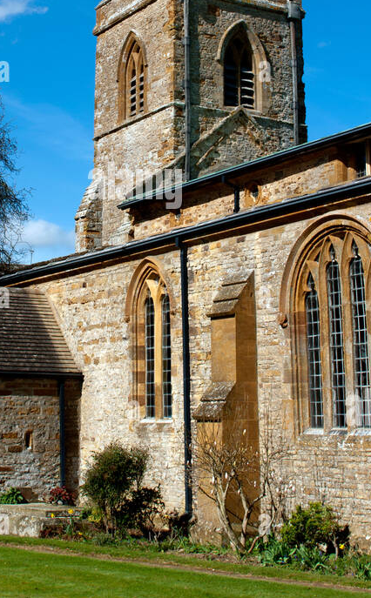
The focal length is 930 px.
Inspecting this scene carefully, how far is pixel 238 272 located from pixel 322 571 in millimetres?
5678

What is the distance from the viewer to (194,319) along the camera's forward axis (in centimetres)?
1822

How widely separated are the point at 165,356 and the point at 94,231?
1561cm

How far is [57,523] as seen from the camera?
57.8 ft

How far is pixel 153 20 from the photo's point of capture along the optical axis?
3378 centimetres

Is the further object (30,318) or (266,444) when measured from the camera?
(30,318)

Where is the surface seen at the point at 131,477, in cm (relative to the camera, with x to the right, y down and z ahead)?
(-107, 347, 1847)

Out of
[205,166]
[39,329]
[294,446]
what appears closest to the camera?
[294,446]

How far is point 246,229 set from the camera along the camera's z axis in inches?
677

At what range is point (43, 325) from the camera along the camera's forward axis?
22.8m

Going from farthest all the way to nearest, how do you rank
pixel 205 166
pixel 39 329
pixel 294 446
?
pixel 205 166 > pixel 39 329 > pixel 294 446

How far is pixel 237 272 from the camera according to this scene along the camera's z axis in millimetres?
17342

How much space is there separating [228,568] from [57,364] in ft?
27.9

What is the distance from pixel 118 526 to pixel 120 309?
15.5ft

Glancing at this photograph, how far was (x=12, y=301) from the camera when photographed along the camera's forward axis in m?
23.0

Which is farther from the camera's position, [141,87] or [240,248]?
[141,87]

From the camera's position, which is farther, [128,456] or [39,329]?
[39,329]

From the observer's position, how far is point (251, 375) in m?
16.9

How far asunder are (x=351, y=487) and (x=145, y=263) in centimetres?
696

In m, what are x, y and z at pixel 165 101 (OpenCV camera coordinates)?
(-0.72, -6.99, 32.44)

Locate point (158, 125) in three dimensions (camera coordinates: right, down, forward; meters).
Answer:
(-0.94, -6.16, 32.65)

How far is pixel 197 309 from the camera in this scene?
59.7 feet

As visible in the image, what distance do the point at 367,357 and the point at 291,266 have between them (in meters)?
2.13
